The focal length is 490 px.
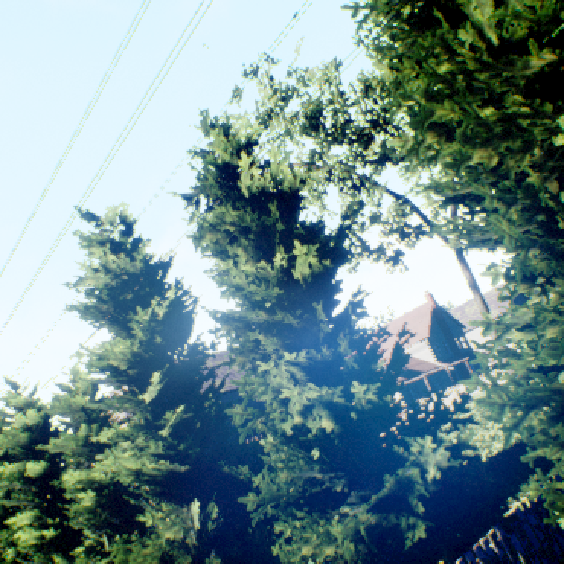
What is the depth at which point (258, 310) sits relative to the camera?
9.84 m

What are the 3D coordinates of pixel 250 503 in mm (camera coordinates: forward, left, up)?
(9201, 625, -4386)

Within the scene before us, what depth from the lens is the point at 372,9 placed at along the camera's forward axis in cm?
811

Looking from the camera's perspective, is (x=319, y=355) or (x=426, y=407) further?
(x=426, y=407)

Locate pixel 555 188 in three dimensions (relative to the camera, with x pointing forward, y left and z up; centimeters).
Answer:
(621, -330, 110)

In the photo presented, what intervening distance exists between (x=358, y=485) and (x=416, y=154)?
6034 millimetres

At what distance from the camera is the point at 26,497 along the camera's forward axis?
1893 cm

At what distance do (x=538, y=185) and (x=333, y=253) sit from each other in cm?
441

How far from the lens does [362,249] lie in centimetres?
2663

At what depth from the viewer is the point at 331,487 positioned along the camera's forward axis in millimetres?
9138

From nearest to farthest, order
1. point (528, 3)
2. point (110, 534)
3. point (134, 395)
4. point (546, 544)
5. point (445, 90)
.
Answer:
point (528, 3)
point (445, 90)
point (546, 544)
point (134, 395)
point (110, 534)

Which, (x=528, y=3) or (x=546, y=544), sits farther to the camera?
(x=546, y=544)

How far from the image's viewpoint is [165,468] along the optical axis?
1146 cm

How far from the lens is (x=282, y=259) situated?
938 centimetres

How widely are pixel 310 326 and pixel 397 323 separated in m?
56.0

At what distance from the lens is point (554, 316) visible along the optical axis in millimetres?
5487

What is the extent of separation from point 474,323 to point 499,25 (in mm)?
4023

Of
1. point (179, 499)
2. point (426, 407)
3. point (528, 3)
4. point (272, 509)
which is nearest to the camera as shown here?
point (528, 3)

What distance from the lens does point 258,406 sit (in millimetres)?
34835

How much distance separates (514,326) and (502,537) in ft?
11.0

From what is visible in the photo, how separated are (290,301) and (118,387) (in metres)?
6.06

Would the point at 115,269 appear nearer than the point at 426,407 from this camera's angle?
No

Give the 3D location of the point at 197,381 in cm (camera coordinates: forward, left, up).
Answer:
(1311, 235, -279)
